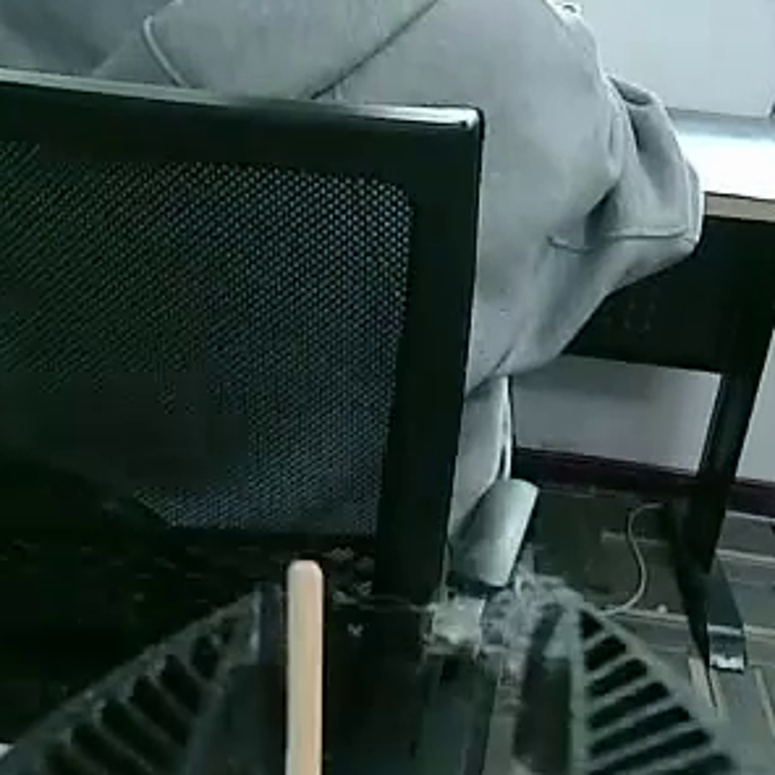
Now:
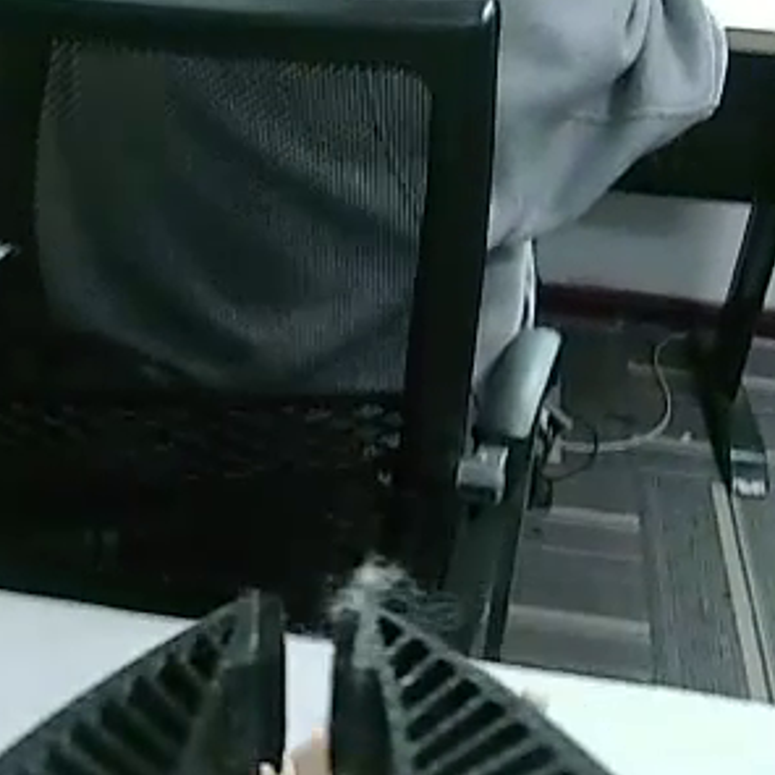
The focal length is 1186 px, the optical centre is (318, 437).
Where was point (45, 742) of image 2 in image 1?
on the gripper
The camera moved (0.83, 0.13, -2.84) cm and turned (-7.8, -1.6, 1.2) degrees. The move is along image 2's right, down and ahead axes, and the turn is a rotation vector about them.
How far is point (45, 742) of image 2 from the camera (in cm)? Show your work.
Match in image 1: it moves with the camera, so can't triangulate
Depth ≈ 10.3 cm
